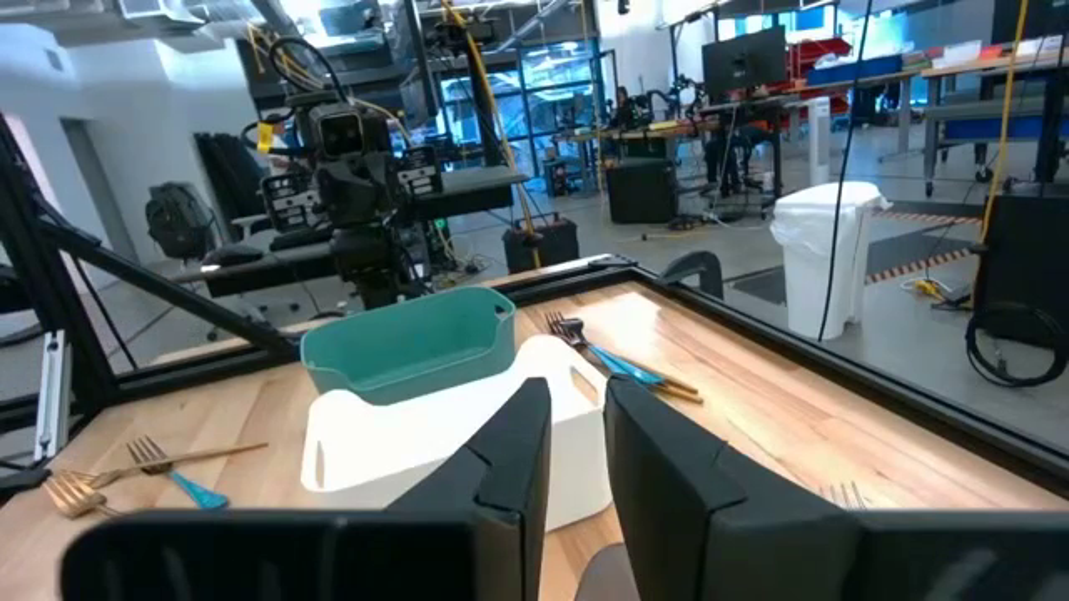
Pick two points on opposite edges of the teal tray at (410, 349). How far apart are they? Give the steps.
True size ≈ 18.7 cm
Opposite edges: (311, 376), (513, 322)
Size in pixels = √((513 - 311)² + (376 - 322)²) = 209 px
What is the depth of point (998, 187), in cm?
200.4
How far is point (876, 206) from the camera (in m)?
2.138
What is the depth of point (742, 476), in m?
0.066
